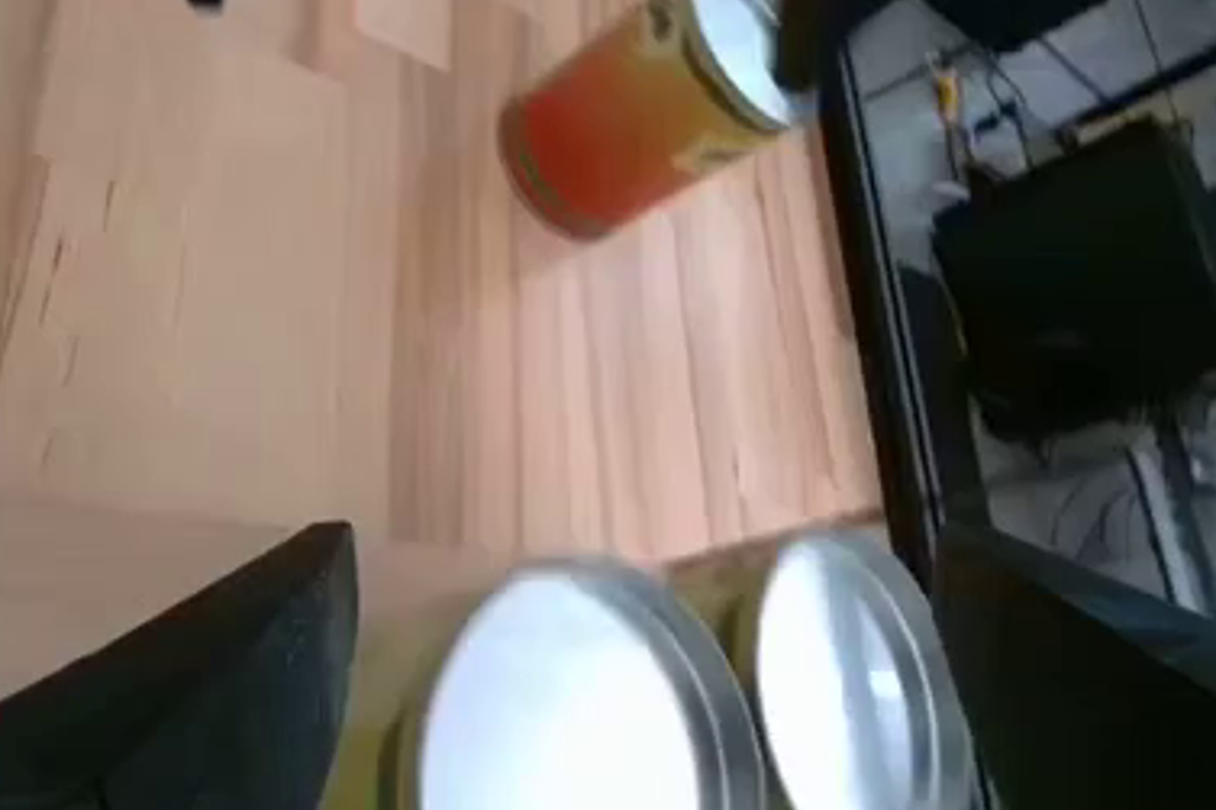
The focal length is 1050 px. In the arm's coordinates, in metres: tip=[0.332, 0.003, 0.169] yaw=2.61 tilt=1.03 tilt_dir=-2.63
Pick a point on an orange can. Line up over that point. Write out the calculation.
Orange can: pixel (659, 104)
Where the gripper would land: (81, 743)
Gap right in the image ≈ 0.119 m
Gap up in the image ≈ 0.206 m
Image right, in the arm's axes = (cos(yaw), sin(yaw)) = (cos(2.61), sin(2.61)) = (-0.862, 0.507)
Image up, in the arm's axes = (-sin(yaw), cos(yaw)) = (-0.507, -0.862)
Move = gap right × image right + gap up × image up = 0.119 × (-0.862, 0.507) + 0.206 × (-0.507, -0.862) = (-0.207, -0.117) m
Target = tip + move = (0.332, 0.003) + (-0.207, -0.117) = (0.125, -0.114) m
Length of the move = √((-0.207)² + (-0.117)²) = 0.238 m
Lined up already (within 0.02 m)? 0.238 ≥ 0.02, so no
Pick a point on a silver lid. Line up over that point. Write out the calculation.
Silver lid: pixel (588, 747)
Where the gripper would land: (81, 743)
Gap right in the image ≈ 0.031 m
Gap up in the image ≈ -0.012 m
Image right, in the arm's axes = (cos(yaw), sin(yaw)) = (cos(2.61), sin(2.61)) = (-0.862, 0.507)
Image up, in the arm's axes = (-sin(yaw), cos(yaw)) = (-0.507, -0.862)
Move = gap right × image right + gap up × image up = 0.031 × (-0.862, 0.507) + (-0.012) × (-0.507, -0.862) = (-0.021, 0.026) m
Target = tip + move = (0.332, 0.003) + (-0.021, 0.026) = (0.311, 0.029) m
Length of the move = √((-0.021)² + 0.026²) = 0.033 m
Lined up already (within 0.02 m)? 0.033 ≥ 0.02, so no
